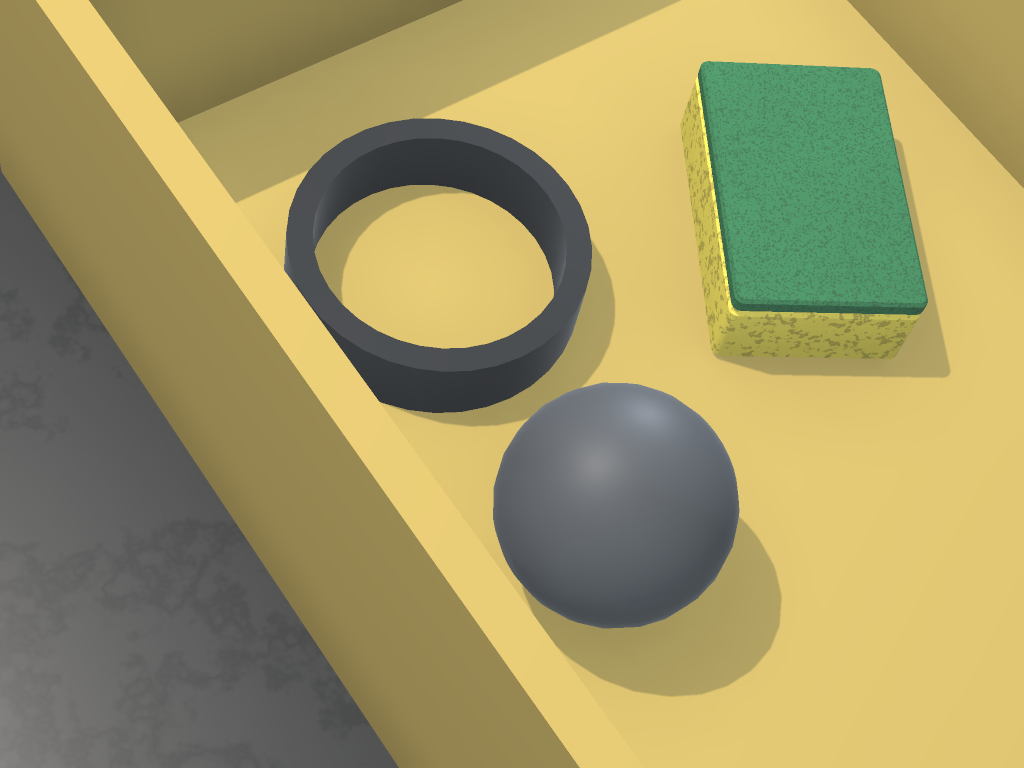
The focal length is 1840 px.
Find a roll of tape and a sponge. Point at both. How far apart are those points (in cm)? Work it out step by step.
Roll of tape: pixel (480, 175), depth ≈ 57.9 cm
Sponge: pixel (800, 212), depth ≈ 56.1 cm
Offset across the image ≈ 9.9 cm
Depth offset = 57.9 − 56.1 = 1.8 cm
Straight-line distance = √(offset across the image² + depth offset²) = √(9.9² + 1.8²) = 10.1 cm
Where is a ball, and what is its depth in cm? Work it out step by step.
Position in the image: (616, 505)
Edges: (493, 506), (738, 506)
Span in the image = 738 − 493 = 245 px
Real span ≈ 6.5 cm
Depth = focal length × real span / span in the image = 1840 × 6.5 / 245 = 48.8 cm
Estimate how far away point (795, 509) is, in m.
0.545
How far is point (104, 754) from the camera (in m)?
0.482
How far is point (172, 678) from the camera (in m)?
0.495
